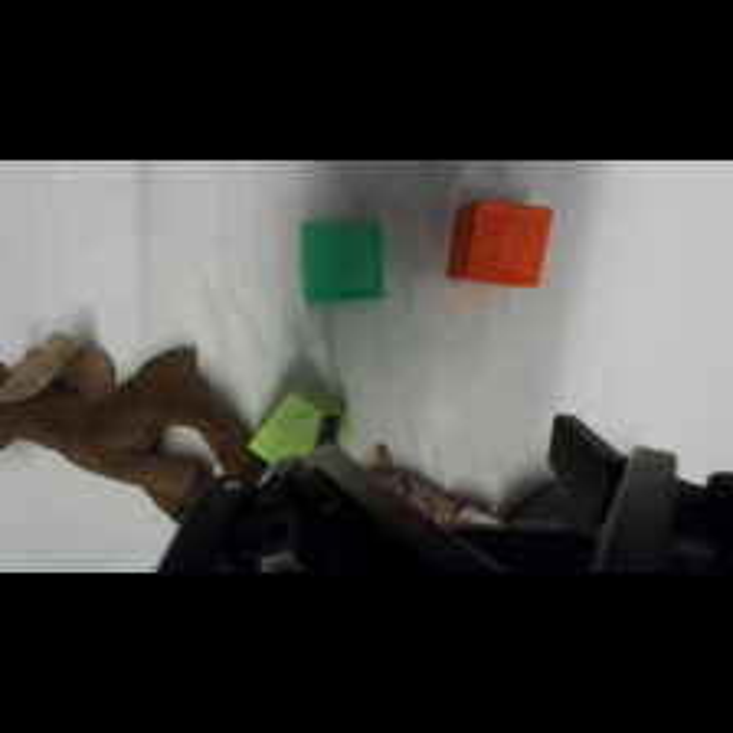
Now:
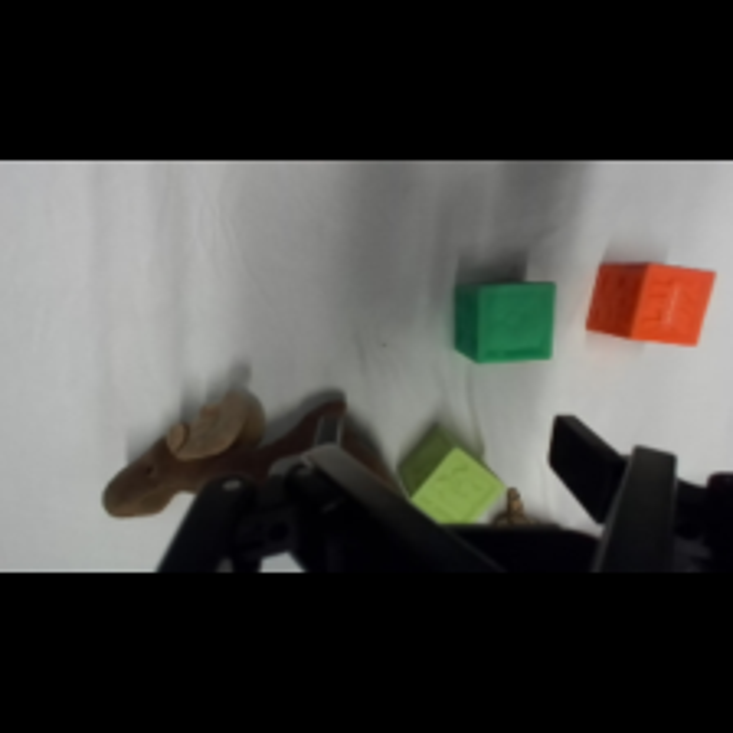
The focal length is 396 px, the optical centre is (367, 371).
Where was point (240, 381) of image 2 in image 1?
[86, 329]
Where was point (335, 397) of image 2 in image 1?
[185, 346]
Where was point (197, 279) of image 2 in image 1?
[31, 222]
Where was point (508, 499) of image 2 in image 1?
[377, 454]
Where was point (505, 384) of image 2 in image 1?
[365, 335]
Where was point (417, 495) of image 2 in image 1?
[253, 442]
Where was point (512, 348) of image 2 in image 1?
[342, 288]
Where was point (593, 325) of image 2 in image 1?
[450, 273]
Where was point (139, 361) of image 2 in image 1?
out of view
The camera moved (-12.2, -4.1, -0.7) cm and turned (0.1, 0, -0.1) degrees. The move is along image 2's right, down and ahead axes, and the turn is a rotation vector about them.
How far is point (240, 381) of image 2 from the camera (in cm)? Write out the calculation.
Match in image 1: (86, 329)
Lens distortion: small
Corrected for the turn = (86, 329) rotated by (-0.1, 0, 0.1) degrees = (86, 329)
Shift in x = 86 - 240 = -154 px
Pixels from centre = 86 - 367 = -281 px
Depth = (focal length × move right - pixels from centre × move ahead) / shift = (396 × (-12.2) - (-281) × (-0.7)) / (-154) = (-4831.2 - 196.7) / (-154) = -5027.9 / (-154) = 32.6 cm
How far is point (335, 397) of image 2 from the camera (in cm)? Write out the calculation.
Match in image 1: (185, 346)
Lens distortion: small
Corrected for the turn = (185, 346) rotated by (-0.1, 0, 0.1) degrees = (185, 346)
Shift in x = 185 - 335 = -150 px
Pixels from centre = 185 - 367 = -182 px
Depth = (focal length × move right - pixels from centre × move ahead) / shift = (396 × (-12.2) - (-182) × (-0.7)) / (-150) = (-4831.2 - 127.4) / (-150) = -4958.6 / (-150) = 33.1 cm
